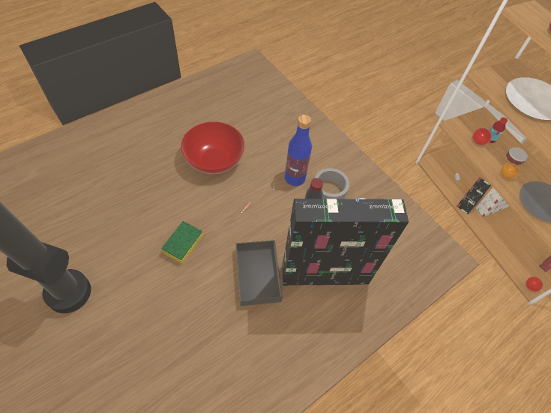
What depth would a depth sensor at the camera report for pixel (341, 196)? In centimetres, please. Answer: 110.8
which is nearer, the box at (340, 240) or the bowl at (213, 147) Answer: box
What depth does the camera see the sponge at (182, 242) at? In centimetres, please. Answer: 102.7
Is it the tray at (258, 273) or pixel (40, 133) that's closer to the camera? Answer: tray at (258, 273)
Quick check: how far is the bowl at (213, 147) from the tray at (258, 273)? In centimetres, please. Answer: 41.1
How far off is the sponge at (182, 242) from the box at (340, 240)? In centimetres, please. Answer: 40.8
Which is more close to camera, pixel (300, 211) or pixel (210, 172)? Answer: pixel (300, 211)
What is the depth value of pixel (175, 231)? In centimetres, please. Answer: 104.1
